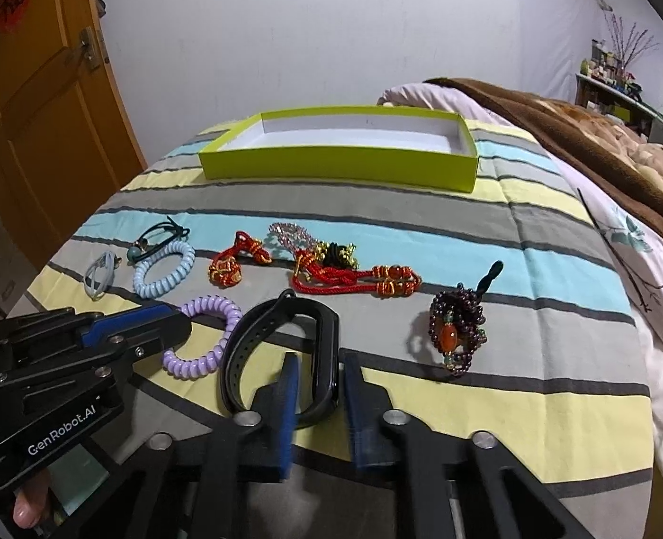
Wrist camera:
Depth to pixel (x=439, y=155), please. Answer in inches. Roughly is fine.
8 inches
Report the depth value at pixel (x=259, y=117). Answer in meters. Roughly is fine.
0.38 meters
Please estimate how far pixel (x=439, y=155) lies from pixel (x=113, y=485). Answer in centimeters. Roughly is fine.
26 centimeters
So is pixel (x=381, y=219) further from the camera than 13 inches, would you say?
no
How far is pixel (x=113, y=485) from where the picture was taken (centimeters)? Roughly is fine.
4 centimeters
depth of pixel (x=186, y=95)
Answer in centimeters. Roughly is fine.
102 centimeters
